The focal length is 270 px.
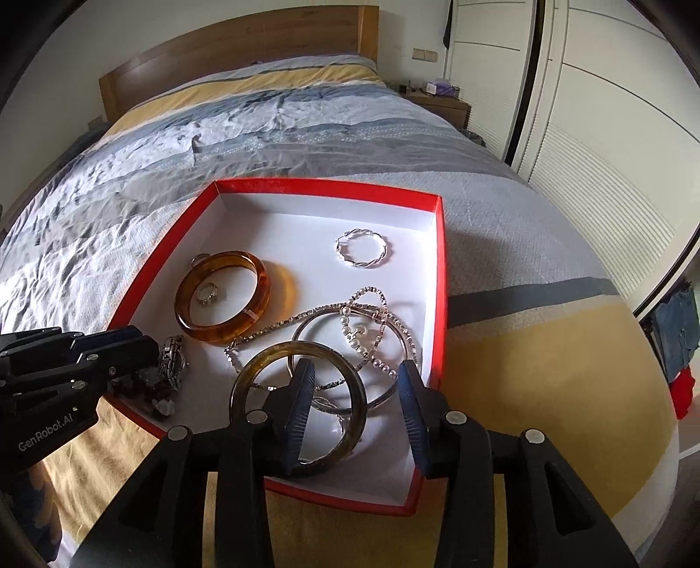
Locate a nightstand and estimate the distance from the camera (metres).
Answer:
(442, 103), 1.163 metres

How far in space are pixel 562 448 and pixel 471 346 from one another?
95mm

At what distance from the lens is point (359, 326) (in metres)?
0.166

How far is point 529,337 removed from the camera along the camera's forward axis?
158 millimetres

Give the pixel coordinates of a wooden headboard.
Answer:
(243, 39)

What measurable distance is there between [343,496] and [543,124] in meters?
1.298

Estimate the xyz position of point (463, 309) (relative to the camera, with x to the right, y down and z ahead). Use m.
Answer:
(0.072, 0.008, 0.172)

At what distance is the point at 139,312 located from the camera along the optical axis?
0.150m

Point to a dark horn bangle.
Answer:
(351, 384)

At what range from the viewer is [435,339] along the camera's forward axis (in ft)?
0.432

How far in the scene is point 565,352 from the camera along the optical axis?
149 millimetres

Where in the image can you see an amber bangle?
(257,279)

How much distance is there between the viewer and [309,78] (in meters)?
0.892

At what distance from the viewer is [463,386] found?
14.0 centimetres

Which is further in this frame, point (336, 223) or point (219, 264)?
point (336, 223)

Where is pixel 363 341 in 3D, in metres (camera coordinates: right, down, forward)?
(0.004, 0.026, 0.160)

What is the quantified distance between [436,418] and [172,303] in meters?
0.195

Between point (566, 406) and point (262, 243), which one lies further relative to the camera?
point (262, 243)

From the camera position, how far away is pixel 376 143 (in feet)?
1.181

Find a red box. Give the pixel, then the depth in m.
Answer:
(440, 270), 0.155 m

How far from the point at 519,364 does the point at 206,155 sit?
1.644ft

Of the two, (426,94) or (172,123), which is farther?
(426,94)
